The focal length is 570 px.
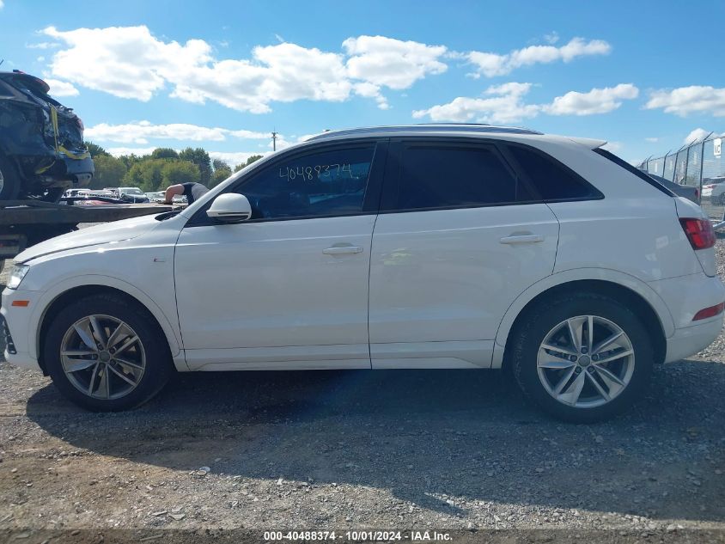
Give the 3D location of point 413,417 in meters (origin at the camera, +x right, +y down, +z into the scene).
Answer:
(0.35, 0.99, 3.89)

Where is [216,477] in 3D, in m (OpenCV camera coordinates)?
(-0.81, 1.14, 3.17)

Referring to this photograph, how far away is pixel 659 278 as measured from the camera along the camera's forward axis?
352 cm

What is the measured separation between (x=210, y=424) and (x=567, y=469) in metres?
2.29

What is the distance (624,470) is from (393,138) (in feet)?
8.08

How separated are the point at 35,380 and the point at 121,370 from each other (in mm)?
1333

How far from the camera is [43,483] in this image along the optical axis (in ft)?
10.3

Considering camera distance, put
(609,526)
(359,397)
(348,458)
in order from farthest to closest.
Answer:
(359,397) > (348,458) > (609,526)

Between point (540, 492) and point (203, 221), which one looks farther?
point (203, 221)

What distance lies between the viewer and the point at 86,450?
3526mm

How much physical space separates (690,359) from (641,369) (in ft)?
5.35

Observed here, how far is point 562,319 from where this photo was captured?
358cm

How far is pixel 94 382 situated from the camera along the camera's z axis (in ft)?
13.1

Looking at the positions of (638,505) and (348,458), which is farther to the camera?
(348,458)

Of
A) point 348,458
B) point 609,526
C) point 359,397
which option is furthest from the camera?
point 359,397

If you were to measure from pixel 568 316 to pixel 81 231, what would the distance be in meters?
3.60

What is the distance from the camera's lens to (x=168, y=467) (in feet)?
10.8

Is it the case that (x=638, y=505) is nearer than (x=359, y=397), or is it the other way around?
(x=638, y=505)

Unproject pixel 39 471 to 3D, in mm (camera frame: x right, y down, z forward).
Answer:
(-1851, 1143, 3274)

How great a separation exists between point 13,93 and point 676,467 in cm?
755

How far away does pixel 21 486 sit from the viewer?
3.10m

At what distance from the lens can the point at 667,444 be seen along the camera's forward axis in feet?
11.2

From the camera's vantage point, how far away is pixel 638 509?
2.78 meters
